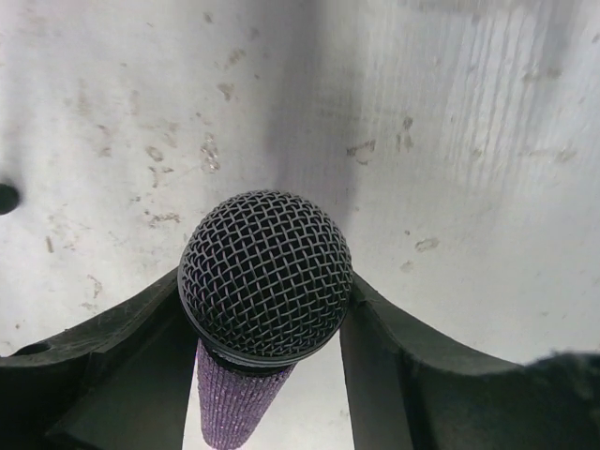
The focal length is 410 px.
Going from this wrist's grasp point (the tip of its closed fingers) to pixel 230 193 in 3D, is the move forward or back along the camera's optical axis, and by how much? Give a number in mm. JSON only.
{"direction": "forward", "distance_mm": 74}

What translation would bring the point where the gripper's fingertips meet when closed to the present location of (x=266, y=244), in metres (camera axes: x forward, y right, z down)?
(-0.045, 0.003, -0.014)

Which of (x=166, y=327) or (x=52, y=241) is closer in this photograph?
(x=166, y=327)

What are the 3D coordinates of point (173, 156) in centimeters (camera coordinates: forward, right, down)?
(21.8, -6.9, -3.8)

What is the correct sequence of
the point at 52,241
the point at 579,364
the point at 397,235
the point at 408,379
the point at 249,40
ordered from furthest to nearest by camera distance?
the point at 52,241
the point at 397,235
the point at 249,40
the point at 408,379
the point at 579,364

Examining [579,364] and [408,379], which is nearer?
[579,364]

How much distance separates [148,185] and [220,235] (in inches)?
5.50

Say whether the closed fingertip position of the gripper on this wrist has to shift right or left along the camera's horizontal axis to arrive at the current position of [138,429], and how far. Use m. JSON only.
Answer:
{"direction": "left", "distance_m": 0.022}

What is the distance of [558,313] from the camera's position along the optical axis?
0.219m

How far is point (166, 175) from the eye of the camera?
0.225 metres

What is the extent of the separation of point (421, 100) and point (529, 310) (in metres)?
0.128

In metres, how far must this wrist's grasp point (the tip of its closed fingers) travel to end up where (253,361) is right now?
0.047

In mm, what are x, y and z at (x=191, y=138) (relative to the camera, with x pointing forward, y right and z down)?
(212, -57, -46)

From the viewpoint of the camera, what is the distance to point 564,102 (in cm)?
17.5

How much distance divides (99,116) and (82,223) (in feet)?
0.242

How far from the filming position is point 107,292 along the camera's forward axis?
273mm

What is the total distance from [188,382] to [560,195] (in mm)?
180

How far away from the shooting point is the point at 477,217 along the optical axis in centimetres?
20.3

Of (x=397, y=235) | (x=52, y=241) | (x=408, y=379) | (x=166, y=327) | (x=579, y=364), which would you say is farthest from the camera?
(x=52, y=241)

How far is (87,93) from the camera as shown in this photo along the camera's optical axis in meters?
0.211

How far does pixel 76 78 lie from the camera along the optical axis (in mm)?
209

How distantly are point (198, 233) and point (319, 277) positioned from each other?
36 millimetres

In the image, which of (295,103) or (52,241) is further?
(52,241)

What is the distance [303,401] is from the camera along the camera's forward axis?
284mm

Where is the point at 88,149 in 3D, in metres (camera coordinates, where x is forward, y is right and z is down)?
(0.226, -0.121, -0.043)

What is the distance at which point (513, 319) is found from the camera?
225mm
